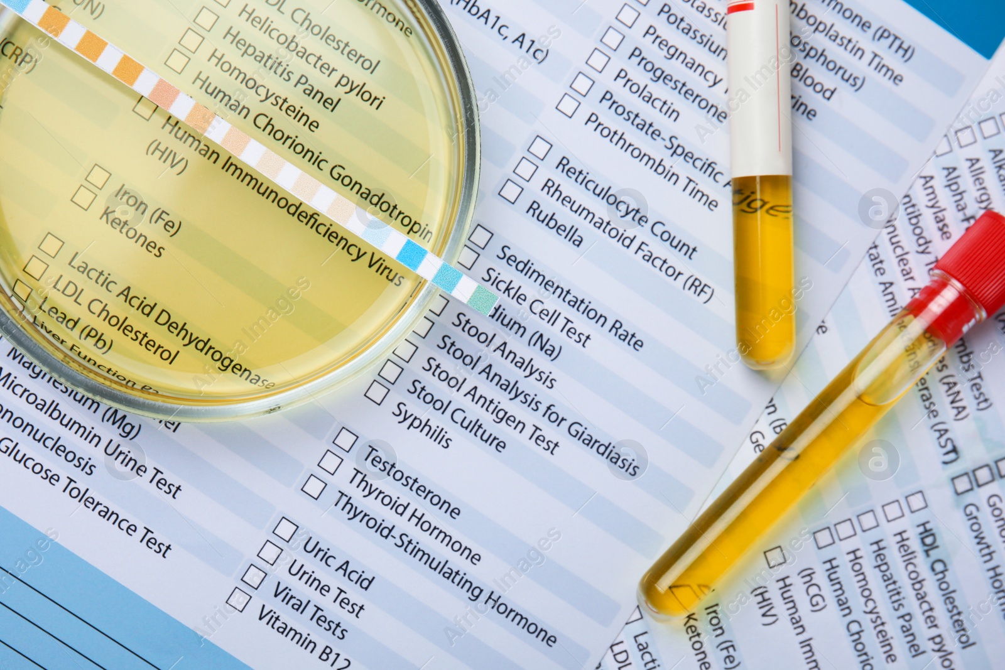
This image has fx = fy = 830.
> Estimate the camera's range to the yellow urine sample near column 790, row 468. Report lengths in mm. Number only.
163
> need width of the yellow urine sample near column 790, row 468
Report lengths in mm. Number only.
11
